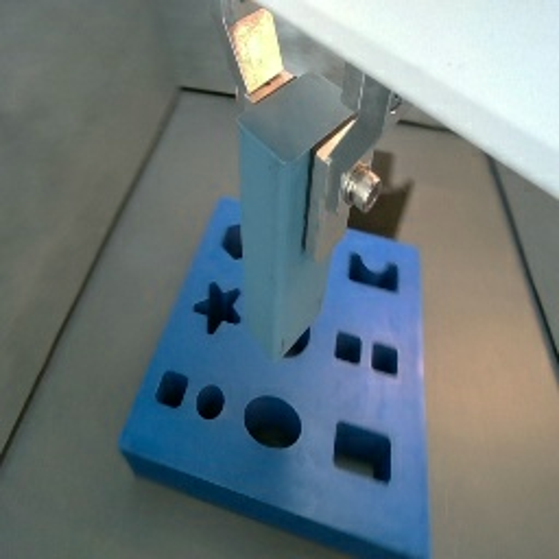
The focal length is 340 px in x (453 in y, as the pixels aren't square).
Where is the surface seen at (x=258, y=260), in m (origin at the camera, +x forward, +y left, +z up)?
(0.158, 0.007, 0.007)

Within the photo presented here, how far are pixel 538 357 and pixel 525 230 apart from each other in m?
0.16

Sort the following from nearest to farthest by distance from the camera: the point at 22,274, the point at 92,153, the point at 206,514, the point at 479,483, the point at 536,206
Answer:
the point at 206,514 → the point at 479,483 → the point at 22,274 → the point at 92,153 → the point at 536,206

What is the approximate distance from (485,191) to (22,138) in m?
0.60

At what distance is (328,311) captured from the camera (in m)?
0.32

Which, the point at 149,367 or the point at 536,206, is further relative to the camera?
the point at 536,206

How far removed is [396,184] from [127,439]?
43.2 cm

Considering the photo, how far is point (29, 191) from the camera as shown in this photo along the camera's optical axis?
0.36m

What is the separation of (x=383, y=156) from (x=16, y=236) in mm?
446

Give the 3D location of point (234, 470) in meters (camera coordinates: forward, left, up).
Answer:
(0.248, 0.028, -0.103)

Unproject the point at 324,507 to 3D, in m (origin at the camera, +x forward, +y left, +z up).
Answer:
(0.238, -0.036, -0.119)

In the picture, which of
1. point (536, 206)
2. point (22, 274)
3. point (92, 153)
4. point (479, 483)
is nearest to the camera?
point (479, 483)

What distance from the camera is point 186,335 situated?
30.3 cm

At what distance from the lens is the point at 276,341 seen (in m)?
0.18

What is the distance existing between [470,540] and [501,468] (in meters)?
0.06

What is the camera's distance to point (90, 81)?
1.487 feet

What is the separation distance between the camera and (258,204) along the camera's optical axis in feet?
0.47

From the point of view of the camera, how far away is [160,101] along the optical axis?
1.885 feet

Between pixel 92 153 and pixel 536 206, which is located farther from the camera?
pixel 536 206

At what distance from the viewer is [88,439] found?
0.30 m

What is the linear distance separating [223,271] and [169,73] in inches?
16.14

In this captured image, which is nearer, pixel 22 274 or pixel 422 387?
pixel 422 387

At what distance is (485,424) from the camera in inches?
12.79
